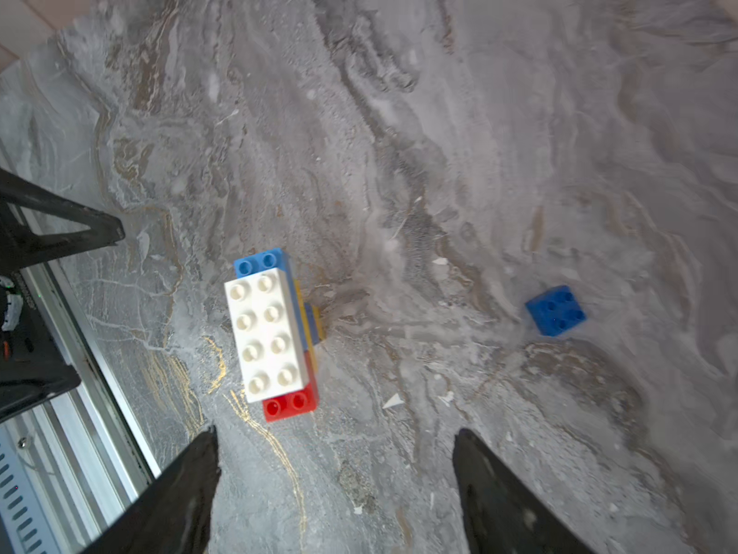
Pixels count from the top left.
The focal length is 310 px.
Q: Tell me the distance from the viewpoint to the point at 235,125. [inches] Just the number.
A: 13
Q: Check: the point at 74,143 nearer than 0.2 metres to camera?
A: no
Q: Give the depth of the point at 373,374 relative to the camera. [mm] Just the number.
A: 299
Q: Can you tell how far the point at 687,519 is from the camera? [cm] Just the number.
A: 29
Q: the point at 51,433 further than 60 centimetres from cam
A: no
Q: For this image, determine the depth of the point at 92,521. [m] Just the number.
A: 0.28
